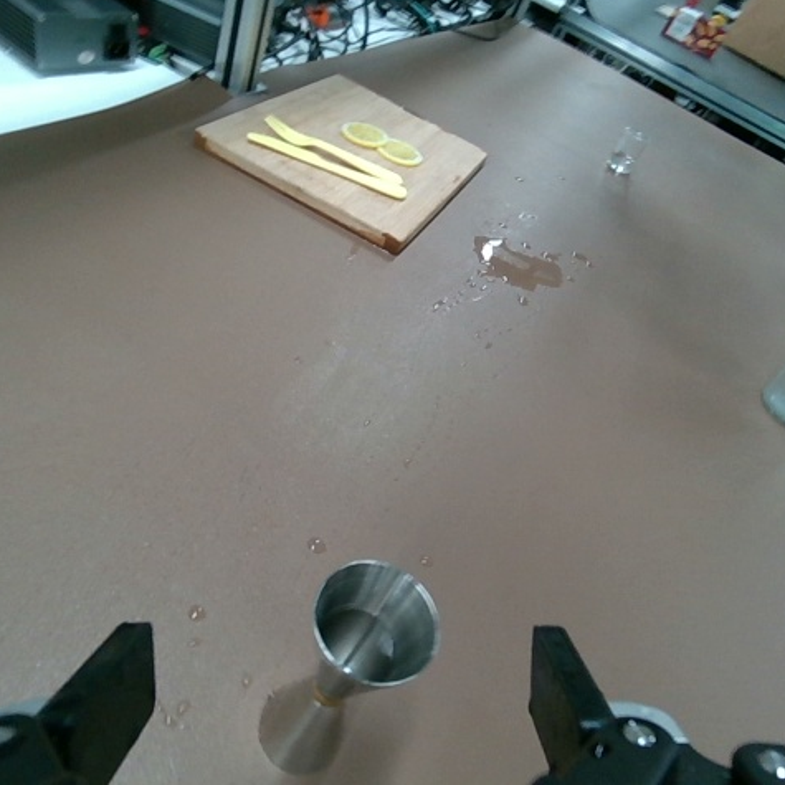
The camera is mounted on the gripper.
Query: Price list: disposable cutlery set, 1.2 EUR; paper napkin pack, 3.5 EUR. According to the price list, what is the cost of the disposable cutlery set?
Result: 1.2 EUR
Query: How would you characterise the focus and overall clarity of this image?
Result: The image is slightly soft and grainy, although the main objects remain recognisable.
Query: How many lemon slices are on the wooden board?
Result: Two lemon slices.
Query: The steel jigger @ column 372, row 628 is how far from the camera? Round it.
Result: approximately 26 cm
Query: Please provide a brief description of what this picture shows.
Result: A gripper's dark fingers are positioned near a metal jigger on a brown surface with spilled liquid, with a wooden board holding yellow utensils and lemon slices further back.
